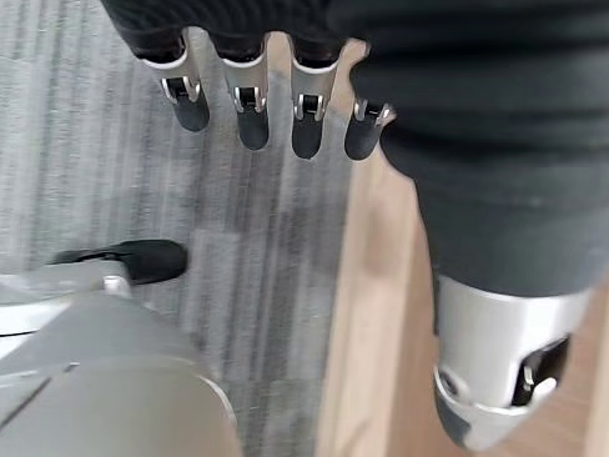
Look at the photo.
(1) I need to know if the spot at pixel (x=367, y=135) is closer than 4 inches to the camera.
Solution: no
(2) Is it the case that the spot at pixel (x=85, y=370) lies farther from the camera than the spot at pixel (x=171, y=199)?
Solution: no
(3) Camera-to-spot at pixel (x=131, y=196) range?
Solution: 22.3 inches
